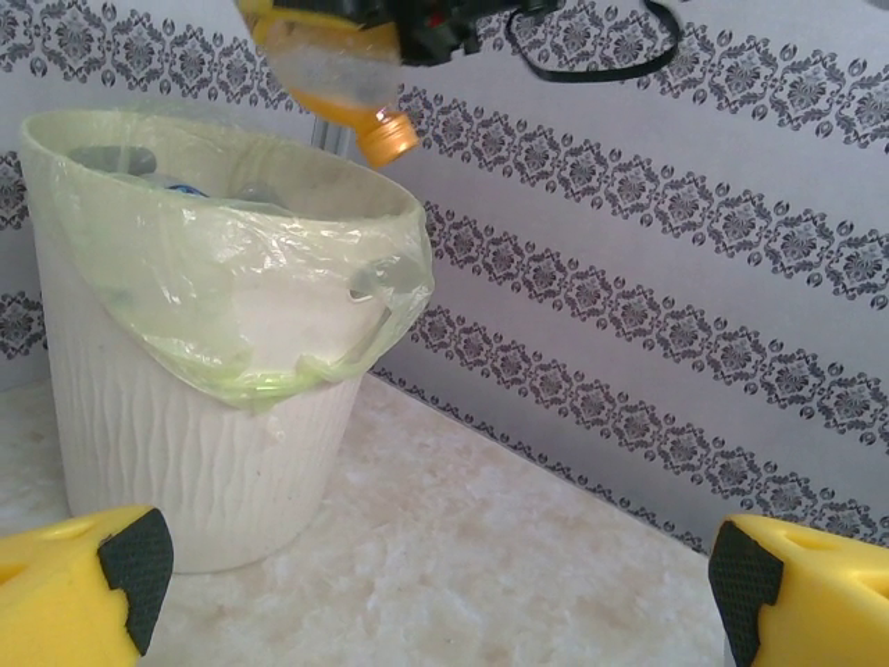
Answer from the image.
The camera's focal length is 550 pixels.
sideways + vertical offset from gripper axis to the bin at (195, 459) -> 16.1 cm left, 15.8 cm down
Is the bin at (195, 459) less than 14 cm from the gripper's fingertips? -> No
